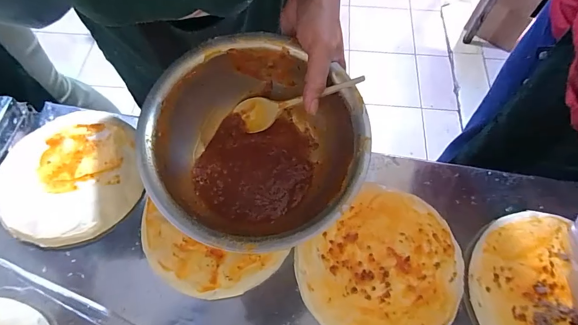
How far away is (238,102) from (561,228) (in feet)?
1.402

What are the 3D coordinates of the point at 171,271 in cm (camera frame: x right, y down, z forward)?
(-14.2, 13.2, 39.0)

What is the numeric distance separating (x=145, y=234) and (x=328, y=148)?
0.849 feet

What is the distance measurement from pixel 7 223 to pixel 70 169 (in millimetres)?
98

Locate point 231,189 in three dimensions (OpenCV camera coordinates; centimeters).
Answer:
(-5.8, 2.8, 33.2)

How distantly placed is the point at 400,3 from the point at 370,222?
1.708m

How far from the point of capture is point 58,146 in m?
0.456

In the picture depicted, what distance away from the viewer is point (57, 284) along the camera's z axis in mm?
396

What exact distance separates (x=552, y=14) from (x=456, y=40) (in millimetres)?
1220

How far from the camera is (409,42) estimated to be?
1634mm

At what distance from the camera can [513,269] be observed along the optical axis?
0.393 metres

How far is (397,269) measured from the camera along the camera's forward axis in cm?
40.0

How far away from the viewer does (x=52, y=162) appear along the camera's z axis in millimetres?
444

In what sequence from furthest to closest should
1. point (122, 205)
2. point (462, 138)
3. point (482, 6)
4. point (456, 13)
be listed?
point (456, 13) → point (482, 6) → point (462, 138) → point (122, 205)

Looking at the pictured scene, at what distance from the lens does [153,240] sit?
407 mm

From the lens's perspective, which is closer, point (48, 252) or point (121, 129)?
point (48, 252)

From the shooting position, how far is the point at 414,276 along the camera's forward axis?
0.397 metres

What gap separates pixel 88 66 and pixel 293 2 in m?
1.485

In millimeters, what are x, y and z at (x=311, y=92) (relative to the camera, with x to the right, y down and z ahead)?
(20, -62, 296)

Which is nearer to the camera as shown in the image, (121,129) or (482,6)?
(121,129)

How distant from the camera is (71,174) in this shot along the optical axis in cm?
44.0

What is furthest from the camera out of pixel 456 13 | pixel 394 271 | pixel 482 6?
pixel 456 13

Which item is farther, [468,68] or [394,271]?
[468,68]
